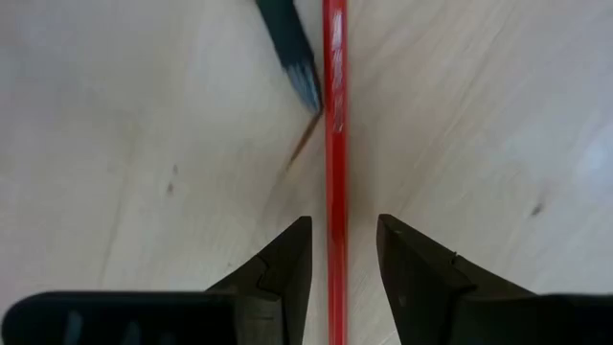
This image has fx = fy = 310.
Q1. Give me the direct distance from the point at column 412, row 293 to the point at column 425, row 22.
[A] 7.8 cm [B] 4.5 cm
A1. [A] 7.8 cm

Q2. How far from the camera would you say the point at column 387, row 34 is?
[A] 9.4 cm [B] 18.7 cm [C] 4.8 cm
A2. [A] 9.4 cm

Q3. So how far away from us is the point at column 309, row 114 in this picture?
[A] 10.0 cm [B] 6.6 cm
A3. [A] 10.0 cm

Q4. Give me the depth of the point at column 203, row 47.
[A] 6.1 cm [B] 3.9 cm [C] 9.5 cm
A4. [C] 9.5 cm

